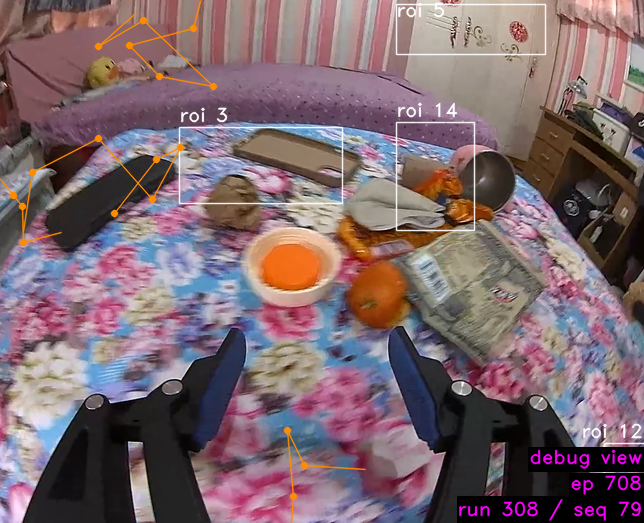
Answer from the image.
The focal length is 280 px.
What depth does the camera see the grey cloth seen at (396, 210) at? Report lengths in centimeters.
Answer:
22cm
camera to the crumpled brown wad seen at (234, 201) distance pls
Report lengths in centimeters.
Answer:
19cm
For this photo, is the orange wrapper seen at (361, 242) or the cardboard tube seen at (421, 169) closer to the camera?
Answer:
The orange wrapper
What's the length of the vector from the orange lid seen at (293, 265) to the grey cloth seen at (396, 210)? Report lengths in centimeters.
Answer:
10cm
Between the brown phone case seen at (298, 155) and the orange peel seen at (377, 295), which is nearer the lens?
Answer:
The orange peel
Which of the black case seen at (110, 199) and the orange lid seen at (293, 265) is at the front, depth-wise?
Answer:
The orange lid
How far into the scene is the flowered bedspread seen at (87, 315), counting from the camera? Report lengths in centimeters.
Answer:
13cm
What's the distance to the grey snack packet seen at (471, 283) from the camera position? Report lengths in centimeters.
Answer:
19cm
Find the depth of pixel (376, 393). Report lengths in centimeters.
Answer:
13cm
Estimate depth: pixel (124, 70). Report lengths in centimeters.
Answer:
122cm
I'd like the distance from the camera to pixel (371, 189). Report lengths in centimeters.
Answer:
25cm
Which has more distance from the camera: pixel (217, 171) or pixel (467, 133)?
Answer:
Pixel (467, 133)
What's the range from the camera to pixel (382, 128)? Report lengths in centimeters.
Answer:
87cm
